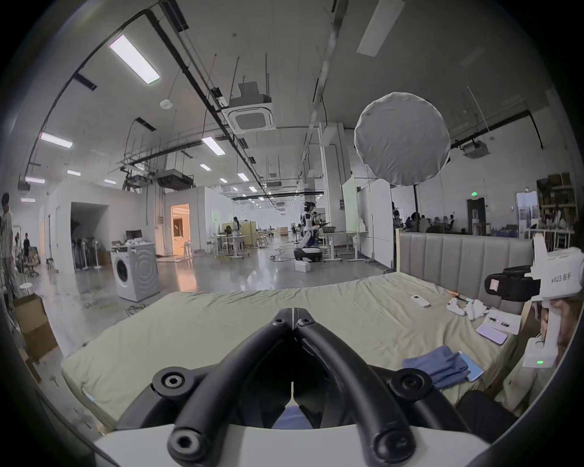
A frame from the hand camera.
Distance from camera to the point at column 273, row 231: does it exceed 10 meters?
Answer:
No
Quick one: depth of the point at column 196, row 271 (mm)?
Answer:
Around 3949 millimeters
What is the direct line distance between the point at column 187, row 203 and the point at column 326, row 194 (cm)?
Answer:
Around 590.2 centimeters
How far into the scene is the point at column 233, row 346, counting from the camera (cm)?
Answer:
Around 57.1 centimeters
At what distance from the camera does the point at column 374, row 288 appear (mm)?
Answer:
Around 1065 millimeters
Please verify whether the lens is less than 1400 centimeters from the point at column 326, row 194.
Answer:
Yes
